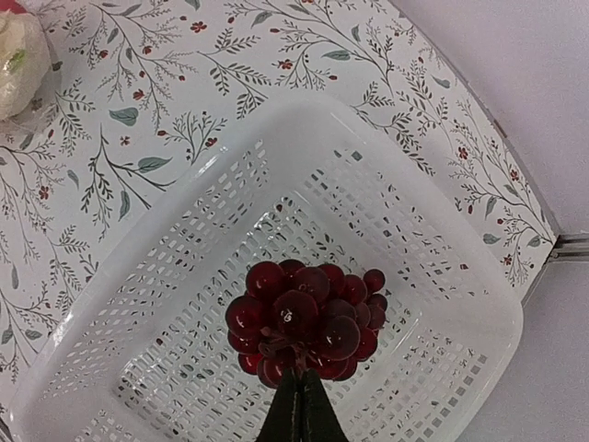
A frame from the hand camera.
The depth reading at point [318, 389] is 3.0 in.
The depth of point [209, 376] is 9.8 in.
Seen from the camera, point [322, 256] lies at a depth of 10.9 in.
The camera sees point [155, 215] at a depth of 6.4 in.
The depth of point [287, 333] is 5.2 in.
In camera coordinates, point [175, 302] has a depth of 9.7 in.
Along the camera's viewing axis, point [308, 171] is 9.7 in out.
